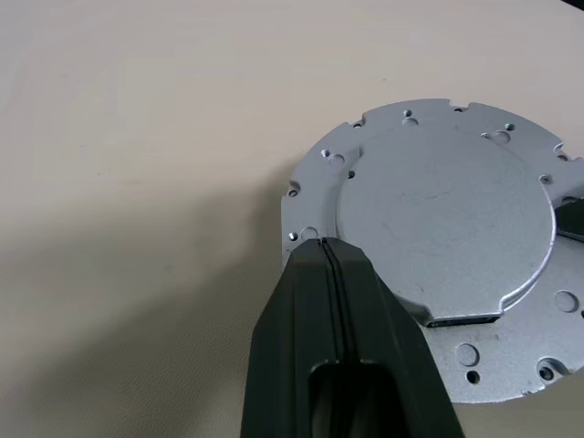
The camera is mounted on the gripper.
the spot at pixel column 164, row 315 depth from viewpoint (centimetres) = 12
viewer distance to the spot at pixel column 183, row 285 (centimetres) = 13
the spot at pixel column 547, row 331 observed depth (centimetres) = 9
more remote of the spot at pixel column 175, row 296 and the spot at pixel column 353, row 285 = spot at pixel column 175, row 296
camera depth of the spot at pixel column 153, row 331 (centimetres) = 12
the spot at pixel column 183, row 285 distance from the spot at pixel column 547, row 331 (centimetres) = 11
